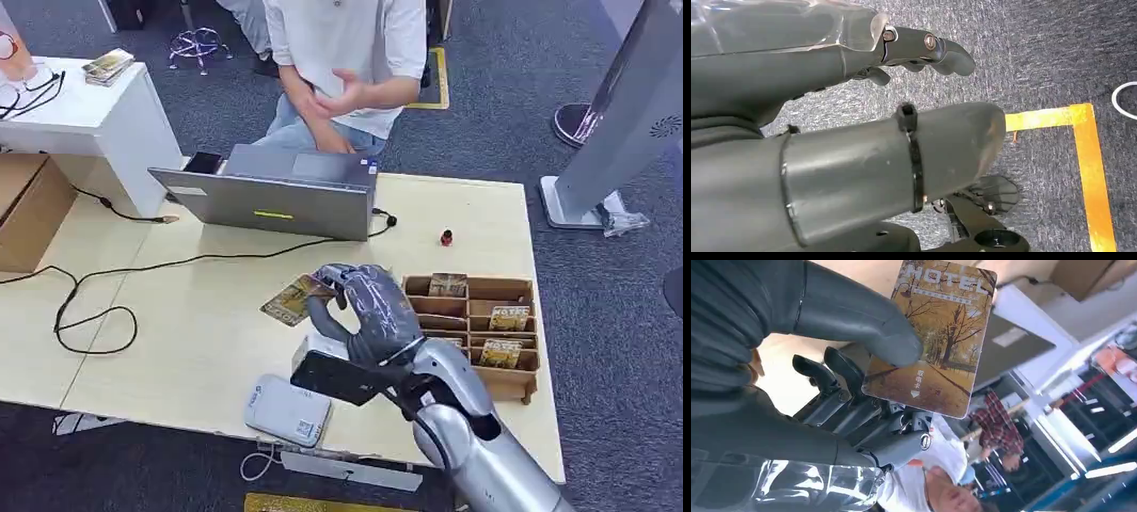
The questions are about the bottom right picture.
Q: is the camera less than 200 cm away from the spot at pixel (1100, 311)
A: yes
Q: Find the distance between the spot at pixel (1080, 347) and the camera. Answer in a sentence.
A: The spot at pixel (1080, 347) has a depth from the camera of 50.1 cm.
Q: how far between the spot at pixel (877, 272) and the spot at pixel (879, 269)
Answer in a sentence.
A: The straight-line distance between the spot at pixel (877, 272) and the spot at pixel (879, 269) is 0.6 cm.
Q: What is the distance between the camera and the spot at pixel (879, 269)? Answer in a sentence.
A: From where the picture was taken, the spot at pixel (879, 269) is about 39.5 cm away.
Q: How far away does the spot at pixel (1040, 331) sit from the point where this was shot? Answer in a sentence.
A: Looking through the camera, the spot at pixel (1040, 331) is about 55.4 cm away.
